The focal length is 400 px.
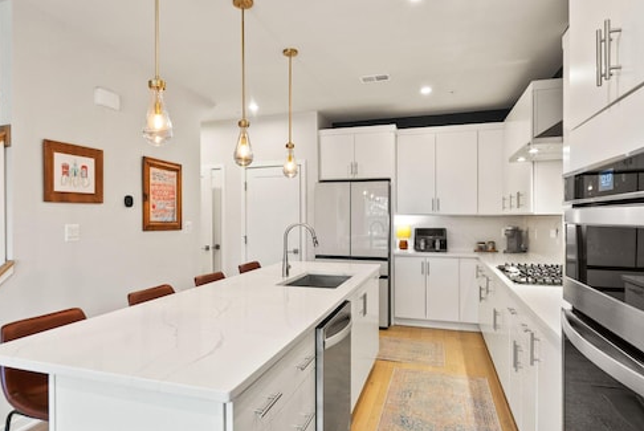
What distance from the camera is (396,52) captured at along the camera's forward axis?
3223 millimetres

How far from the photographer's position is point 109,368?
3.67 feet

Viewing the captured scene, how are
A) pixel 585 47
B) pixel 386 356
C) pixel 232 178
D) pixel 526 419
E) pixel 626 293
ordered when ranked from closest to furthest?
pixel 626 293, pixel 585 47, pixel 526 419, pixel 386 356, pixel 232 178

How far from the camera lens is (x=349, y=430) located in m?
2.20

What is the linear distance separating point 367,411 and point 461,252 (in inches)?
112

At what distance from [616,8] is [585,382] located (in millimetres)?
1072

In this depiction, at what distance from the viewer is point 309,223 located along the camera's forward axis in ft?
16.8

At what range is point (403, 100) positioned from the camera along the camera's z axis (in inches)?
179

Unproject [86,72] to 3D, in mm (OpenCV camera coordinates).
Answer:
(-1743, -1059, 2871)

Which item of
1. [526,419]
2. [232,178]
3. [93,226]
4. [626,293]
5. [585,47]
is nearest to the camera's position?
[626,293]

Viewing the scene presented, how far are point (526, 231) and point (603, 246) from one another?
3.96 m

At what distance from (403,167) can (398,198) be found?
1.26 feet

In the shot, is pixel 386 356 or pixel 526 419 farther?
pixel 386 356

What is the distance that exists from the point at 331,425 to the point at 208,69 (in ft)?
9.96

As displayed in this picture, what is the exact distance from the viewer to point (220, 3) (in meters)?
2.46

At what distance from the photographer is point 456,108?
4886 mm

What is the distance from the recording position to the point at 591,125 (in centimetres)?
131

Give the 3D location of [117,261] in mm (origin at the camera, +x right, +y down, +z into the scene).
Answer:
(-1648, 372, 3110)

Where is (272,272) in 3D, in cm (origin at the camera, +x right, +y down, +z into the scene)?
(-40, 45, 311)

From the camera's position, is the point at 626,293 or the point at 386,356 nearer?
the point at 626,293

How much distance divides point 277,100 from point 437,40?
79.3 inches

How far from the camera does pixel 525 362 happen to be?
2095mm

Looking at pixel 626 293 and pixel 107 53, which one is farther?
pixel 107 53
